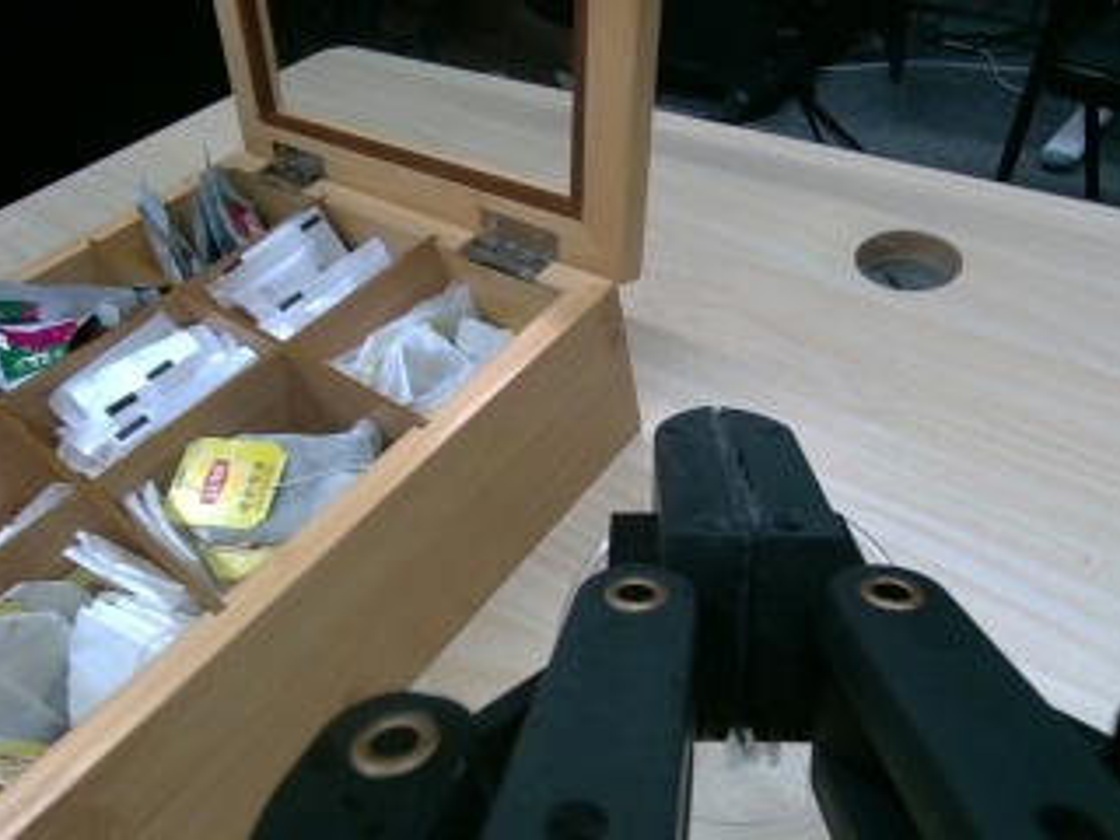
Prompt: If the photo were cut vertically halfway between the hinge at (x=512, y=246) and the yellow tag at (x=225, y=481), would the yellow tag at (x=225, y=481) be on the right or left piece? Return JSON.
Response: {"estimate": "left"}

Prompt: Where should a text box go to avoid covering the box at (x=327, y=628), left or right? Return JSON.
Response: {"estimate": "right"}

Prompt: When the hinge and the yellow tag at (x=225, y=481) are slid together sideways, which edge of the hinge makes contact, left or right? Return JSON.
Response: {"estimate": "left"}

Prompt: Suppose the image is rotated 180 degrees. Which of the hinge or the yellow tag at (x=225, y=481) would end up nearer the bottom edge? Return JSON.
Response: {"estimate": "the hinge"}

